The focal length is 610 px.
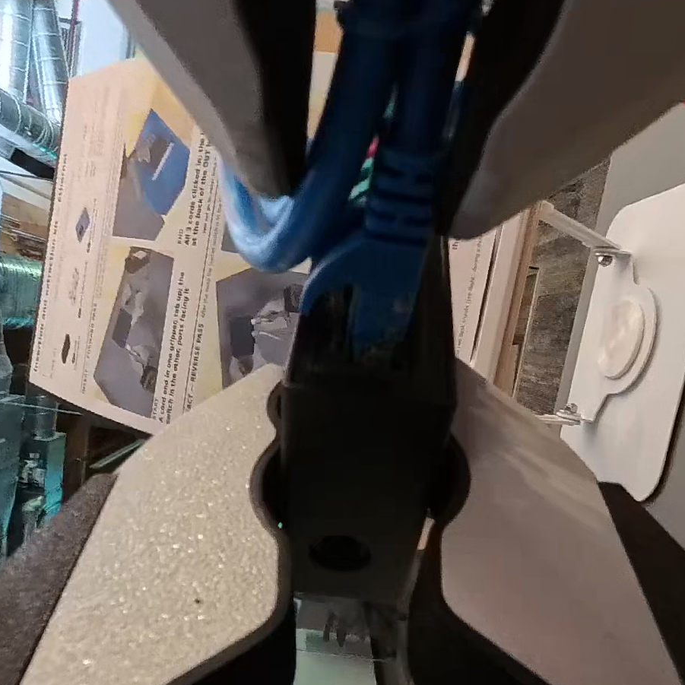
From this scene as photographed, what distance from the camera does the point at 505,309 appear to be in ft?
1.23

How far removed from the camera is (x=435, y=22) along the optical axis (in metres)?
0.06

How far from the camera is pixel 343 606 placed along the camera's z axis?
459.2 cm

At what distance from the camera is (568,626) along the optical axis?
0.220ft

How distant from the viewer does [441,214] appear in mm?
76

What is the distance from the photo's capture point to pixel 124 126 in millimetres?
512
